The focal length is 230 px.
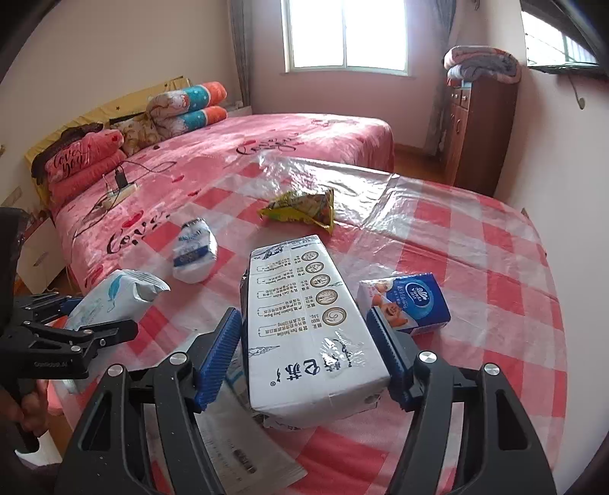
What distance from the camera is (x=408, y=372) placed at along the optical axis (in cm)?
6.8

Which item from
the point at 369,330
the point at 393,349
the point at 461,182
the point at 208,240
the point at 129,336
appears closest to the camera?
the point at 393,349

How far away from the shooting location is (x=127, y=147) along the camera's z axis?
50.07 inches

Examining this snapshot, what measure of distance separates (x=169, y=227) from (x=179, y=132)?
169.6cm

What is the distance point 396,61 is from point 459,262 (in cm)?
257.4

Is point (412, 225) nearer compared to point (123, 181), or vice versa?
point (412, 225)

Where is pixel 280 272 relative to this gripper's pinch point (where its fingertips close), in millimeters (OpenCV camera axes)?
(-17, -24, 10)

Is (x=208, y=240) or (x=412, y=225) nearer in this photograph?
(x=208, y=240)

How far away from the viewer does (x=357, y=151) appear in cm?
88.3

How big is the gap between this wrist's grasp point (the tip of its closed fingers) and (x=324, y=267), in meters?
0.030

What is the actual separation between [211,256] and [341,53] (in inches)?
109.84

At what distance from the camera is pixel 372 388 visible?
0.073 metres

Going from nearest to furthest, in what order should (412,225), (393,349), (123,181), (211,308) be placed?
(393,349) < (211,308) < (412,225) < (123,181)

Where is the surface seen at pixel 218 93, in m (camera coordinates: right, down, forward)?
(-0.798, -1.436, 1.668)

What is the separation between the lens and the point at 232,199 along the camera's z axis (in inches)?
14.23

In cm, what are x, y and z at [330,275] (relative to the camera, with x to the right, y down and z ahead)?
(1.4, 1.3, 13.0)

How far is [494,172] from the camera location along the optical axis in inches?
41.73

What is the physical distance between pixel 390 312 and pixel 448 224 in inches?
7.71

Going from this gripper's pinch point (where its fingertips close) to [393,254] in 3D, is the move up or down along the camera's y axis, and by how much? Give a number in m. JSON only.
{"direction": "up", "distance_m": 0.034}

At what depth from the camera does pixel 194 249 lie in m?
0.245

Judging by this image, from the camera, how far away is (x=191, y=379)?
65mm

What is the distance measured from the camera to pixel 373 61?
1.811 metres

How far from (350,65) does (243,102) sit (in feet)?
4.543

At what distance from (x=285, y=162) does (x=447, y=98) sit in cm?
215.9

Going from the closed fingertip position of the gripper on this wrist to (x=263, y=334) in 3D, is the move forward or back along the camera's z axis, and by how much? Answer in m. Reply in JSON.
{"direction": "back", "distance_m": 0.029}

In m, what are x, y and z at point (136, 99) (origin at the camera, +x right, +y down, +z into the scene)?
(-1.598, -1.425, 1.400)

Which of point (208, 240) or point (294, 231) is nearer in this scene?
point (208, 240)
